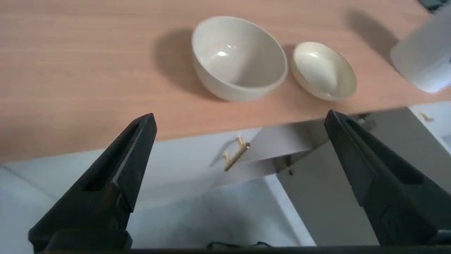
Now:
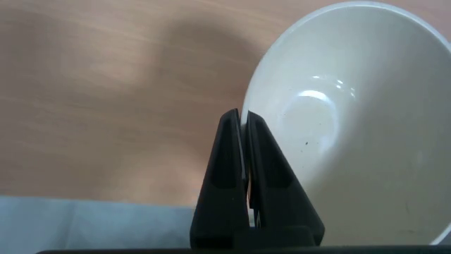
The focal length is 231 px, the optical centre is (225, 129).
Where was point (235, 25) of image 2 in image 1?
[192, 33]
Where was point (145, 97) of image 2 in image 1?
[161, 78]
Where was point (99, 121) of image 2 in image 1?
[144, 93]
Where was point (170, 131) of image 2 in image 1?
[179, 91]
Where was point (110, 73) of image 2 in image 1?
[139, 71]
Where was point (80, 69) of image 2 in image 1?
[124, 72]
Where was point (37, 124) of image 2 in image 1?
[117, 99]
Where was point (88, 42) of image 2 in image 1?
[121, 58]
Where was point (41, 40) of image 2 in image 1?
[99, 62]
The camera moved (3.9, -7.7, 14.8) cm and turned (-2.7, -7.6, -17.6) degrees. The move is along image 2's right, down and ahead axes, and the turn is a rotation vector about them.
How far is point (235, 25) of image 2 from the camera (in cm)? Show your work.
Same point in image 1: (192, 33)
Lens distortion: small
Corrected for the turn = (192, 33) rotated by (2.7, 7.6, 17.6) degrees = (255, 19)
Parallax in x = 255 - 235 = 20 px
Pixels from centre = 255 - 225 = 30 px
Depth = (focal length * move right - pixels from centre * move ahead) / parallax = (231 * 3.9 - 30 * 14.8) / 20 = (900.9 - 444) / 20 = 456.9 / 20 = 22.8 cm
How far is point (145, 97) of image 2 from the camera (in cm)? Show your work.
Same point in image 1: (161, 78)
Lens distortion: small
Corrected for the turn = (161, 78) rotated by (2.7, 7.6, 17.6) degrees = (212, 56)
Parallax in x = 212 - 145 = 67 px
Pixels from centre = 212 - 225 = -13 px
Depth = (focal length * move right - pixels from centre * move ahead) / parallax = (231 * 3.9 - (-13) * 14.8) / 67 = (900.9 - (-192.4)) / 67 = 1093.3 / 67 = 16.3 cm
